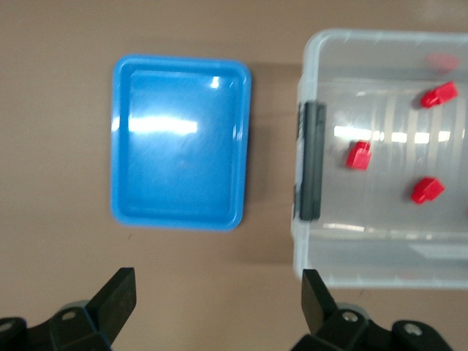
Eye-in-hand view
**Let me check the distance from the box at column 360, row 230 to the blue tray at column 180, row 109. Use a full sentence.**
The straight-line distance between the box at column 360, row 230 and the blue tray at column 180, row 109 is 18.0 inches.

**Before I do anything, I need to know how wide the blue tray is. Use a full sentence.**
The width across the blue tray works out to 10.4 inches.

**how long is the thing, the red block at column 429, row 188
Use a full sentence.**
Lengthwise, the red block at column 429, row 188 comes in at around 2.4 inches.

**Estimate the camera's range to the red block at column 429, row 188. Use a full sentence.**
The distance between the lens and the red block at column 429, row 188 is 22.3 inches.

